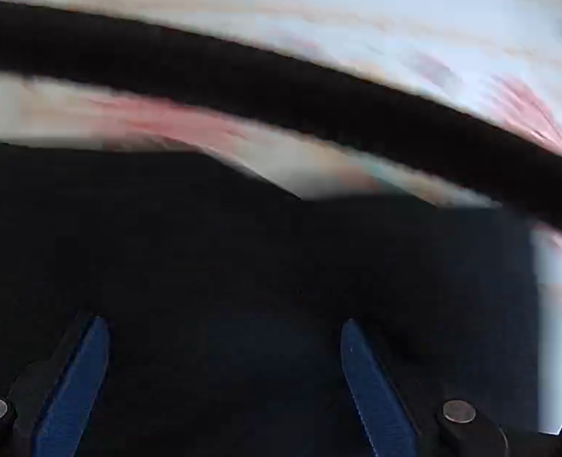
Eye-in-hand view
The spot at [525, 26] is at a depth of 276mm.
The spot at [525, 26] and the spot at [511, 449] are 309mm apart.
From the viewpoint of this photo, the spot at [59, 394] is 80mm away.
The estimated depth of the spot at [348, 256] from the camera is 164mm.
